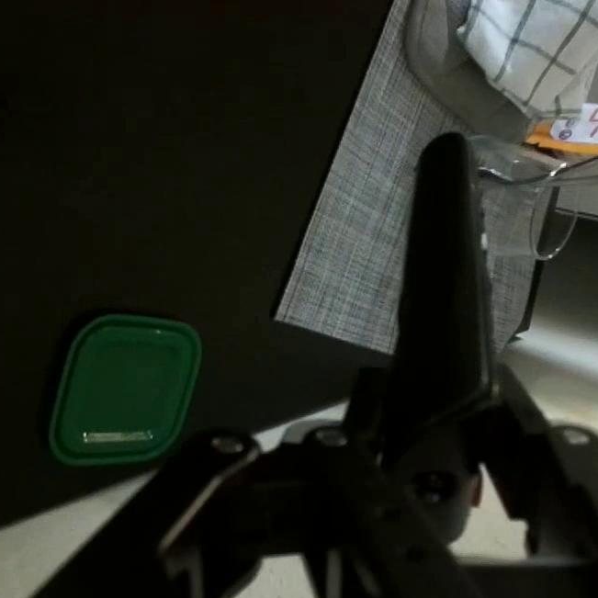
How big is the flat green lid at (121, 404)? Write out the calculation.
Real size ≈ 9.3 cm
Edge pixels: (106, 464), (144, 316)
Size in pixels = √((144 − 106)² + (464 − 316)²) = 153 px
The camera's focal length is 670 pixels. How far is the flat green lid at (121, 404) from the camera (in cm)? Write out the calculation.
Depth = focal length × real size ÷ size in pixels = 670 × 9.3 ÷ 153 = 40.7 cm
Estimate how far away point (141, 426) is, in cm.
41.1
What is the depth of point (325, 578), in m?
0.11
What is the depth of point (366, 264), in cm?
52.2
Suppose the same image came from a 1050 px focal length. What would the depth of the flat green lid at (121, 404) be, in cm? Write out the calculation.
Depth = focal length × real size ÷ size in pixels = 1050 × 9.3 ÷ 153 = 63.8 cm
